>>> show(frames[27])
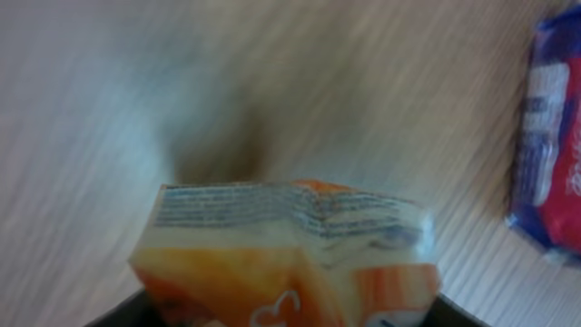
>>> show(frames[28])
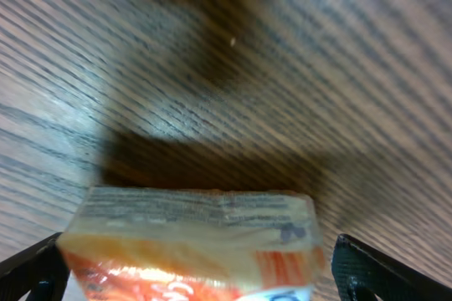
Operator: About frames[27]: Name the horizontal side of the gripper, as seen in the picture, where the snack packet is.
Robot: Right.
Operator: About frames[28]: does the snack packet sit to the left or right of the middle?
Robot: Left.
